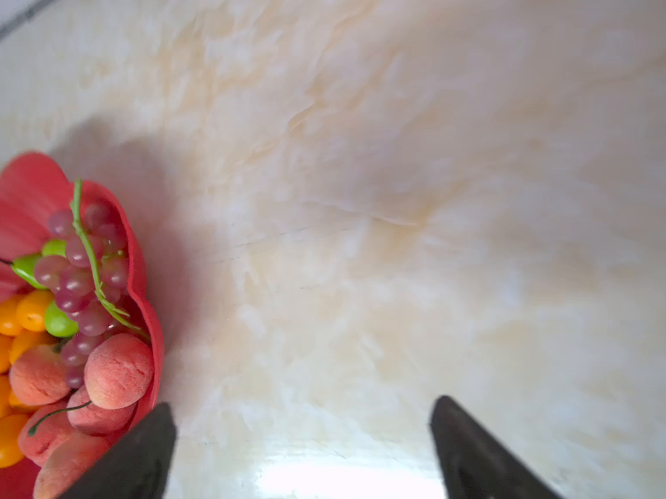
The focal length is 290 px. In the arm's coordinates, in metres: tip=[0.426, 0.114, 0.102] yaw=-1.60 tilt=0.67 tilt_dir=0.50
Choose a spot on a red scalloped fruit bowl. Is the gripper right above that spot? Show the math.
Red scalloped fruit bowl: pixel (0, 219)
Where the gripper would land: (356, 351)
Error right in the image ≈ -0.295 m
Error up in the image ≈ 0.088 m
Image right, in the arm's axes = (cos(yaw), sin(yaw)) = (cos(-1.60), sin(-1.60)) = (-0.029, -1.000)
Image up, in the arm's axes = (-sin(yaw), cos(yaw)) = (1.000, -0.029)
Move = error right * image right + error up * image up = -0.295 * (-0.029, -1.000) + 0.088 * (1.000, -0.029) = (0.097, 0.292) m
New position = tip + move = (0.426, 0.114) + (0.097, 0.292) = (0.523, 0.406) m
Length of the move = sqrt(0.097^2 + 0.292^2) = 0.308 m
Lined up (within 0.02 m)? 0.308 >= 0.02, so no
